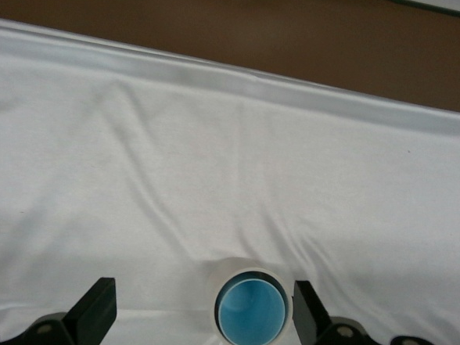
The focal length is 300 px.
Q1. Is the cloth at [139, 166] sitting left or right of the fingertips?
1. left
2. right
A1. 1

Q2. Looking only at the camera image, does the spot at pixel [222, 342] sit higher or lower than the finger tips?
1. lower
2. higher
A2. 1

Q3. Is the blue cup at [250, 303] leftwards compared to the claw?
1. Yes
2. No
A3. 2

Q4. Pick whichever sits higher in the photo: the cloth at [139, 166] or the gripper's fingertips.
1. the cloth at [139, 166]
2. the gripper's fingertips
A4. 1

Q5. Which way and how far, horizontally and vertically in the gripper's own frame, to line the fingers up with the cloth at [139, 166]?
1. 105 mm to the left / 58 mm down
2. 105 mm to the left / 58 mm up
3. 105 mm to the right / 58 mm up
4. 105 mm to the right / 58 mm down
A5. 2

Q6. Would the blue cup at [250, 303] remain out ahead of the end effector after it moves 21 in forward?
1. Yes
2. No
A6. 2

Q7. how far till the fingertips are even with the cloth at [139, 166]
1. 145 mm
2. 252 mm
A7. 2

